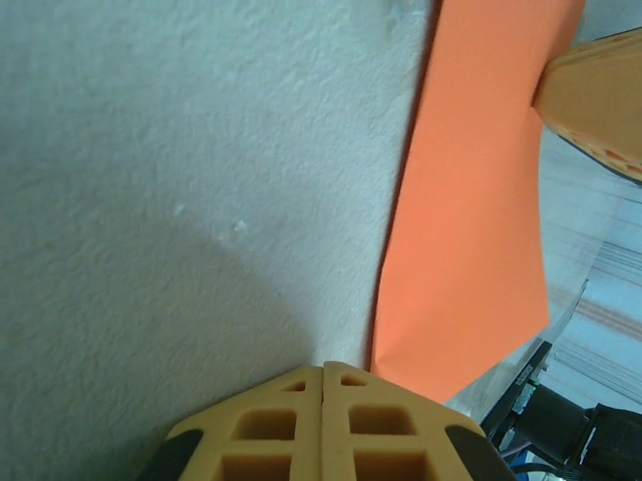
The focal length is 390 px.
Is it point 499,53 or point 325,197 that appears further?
point 499,53

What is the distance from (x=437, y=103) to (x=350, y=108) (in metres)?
0.030

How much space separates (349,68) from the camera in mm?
65

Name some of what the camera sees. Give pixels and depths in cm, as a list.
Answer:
- sheet (471, 200): 12.3 cm

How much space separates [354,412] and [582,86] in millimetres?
120

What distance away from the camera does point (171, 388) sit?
64mm

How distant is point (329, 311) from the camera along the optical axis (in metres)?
0.090

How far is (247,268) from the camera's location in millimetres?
66

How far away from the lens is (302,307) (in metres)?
0.082

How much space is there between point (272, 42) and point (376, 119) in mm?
29

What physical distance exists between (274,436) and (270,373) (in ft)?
0.043

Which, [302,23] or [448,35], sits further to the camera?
[448,35]

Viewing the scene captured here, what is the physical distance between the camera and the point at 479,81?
10.0cm

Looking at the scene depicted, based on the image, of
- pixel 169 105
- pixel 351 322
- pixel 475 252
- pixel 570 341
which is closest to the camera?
pixel 169 105

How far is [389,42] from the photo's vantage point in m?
0.070

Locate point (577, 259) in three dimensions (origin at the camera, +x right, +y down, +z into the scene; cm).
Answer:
(27.9, 2.3, 41.5)

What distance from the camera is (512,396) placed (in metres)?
0.411

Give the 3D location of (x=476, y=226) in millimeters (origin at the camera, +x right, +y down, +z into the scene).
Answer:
(55, -4, 133)
